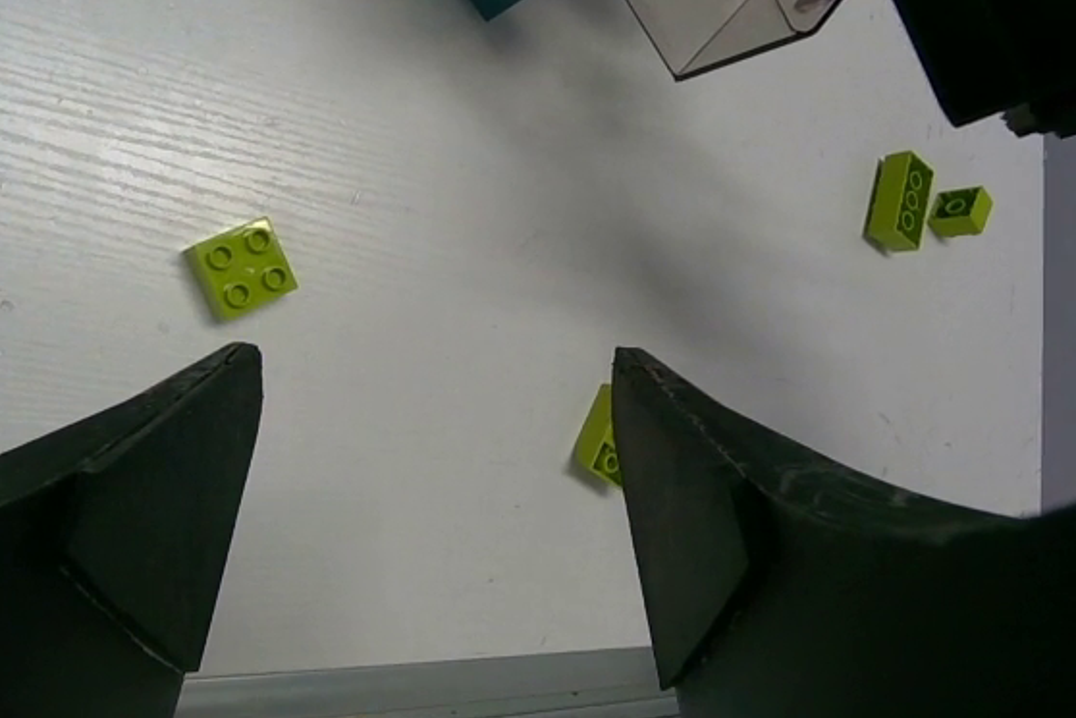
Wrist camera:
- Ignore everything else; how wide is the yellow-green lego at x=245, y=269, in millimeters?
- 35 millimeters.
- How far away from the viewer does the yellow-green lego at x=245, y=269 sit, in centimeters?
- 29.4 centimeters.
